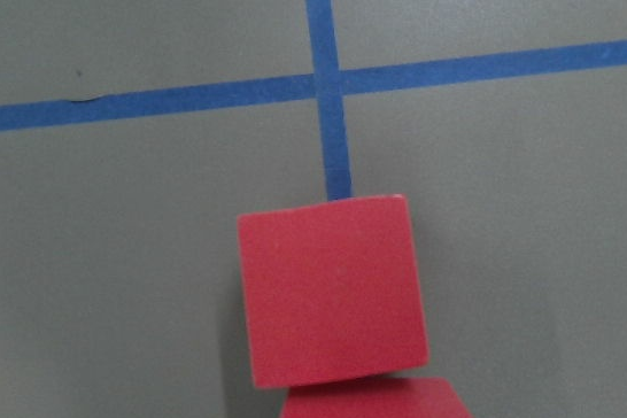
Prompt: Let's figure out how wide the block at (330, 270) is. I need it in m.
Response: 0.050

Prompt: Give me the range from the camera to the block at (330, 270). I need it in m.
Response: 0.153

